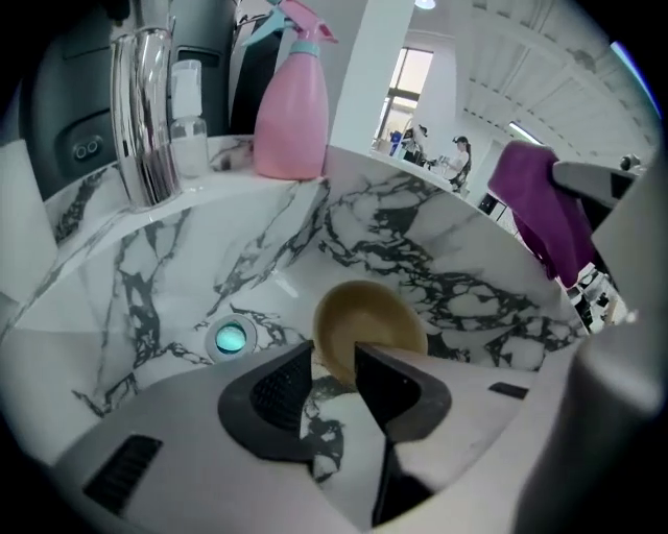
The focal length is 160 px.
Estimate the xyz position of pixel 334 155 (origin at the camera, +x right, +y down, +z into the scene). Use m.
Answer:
(0.003, -0.145, 0.180)

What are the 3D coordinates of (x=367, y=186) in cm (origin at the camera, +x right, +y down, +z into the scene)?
(4.4, -10.0, 17.8)

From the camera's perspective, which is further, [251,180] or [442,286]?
[442,286]

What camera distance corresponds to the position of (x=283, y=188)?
14.9cm

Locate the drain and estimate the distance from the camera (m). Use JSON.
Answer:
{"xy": [230, 337], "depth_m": 0.150}

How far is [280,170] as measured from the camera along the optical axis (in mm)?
146

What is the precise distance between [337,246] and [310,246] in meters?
0.046

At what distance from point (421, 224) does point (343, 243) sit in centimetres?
11.8

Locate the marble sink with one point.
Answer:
[158, 275]

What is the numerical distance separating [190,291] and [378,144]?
3.069 feet

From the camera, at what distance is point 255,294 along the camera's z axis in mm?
194

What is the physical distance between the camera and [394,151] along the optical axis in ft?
2.639

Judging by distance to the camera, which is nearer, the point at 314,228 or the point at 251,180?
the point at 251,180

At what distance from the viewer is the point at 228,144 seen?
13.3 cm

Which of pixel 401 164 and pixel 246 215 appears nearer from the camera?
pixel 246 215

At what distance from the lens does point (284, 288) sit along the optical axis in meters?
0.212

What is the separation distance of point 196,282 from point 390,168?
230 mm

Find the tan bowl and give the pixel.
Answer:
[370,324]

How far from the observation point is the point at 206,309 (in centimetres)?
14.7

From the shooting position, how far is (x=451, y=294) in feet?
0.574
